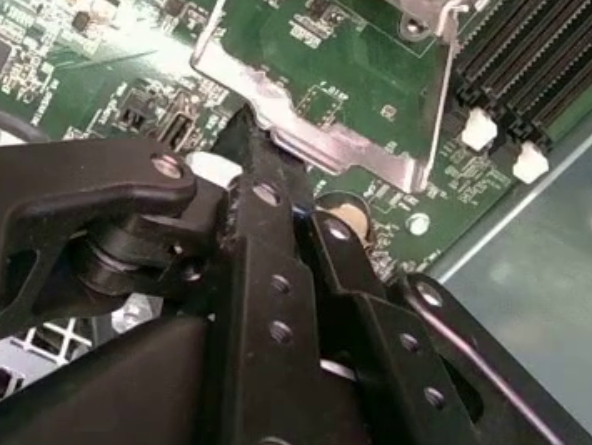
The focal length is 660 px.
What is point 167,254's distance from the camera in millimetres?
111

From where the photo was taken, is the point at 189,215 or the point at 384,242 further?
the point at 384,242

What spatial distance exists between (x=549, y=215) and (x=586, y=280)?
1.23 inches

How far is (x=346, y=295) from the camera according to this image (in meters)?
0.106

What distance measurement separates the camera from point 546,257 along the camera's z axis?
0.223 meters

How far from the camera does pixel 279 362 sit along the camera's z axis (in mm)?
79

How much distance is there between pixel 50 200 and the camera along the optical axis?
0.286 feet

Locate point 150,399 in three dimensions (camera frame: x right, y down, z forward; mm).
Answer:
(-16, 19, 71)

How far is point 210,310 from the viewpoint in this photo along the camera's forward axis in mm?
92

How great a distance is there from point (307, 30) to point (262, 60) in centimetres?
1.6

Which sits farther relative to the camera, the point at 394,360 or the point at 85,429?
the point at 394,360

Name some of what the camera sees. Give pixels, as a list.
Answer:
- cpu cover [311, 132]

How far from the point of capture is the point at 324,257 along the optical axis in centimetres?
11.9

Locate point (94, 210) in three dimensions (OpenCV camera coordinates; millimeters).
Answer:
(-30, -2, 95)

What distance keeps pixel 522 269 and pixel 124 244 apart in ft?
0.514

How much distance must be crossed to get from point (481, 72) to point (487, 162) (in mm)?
33

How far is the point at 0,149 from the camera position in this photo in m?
0.090
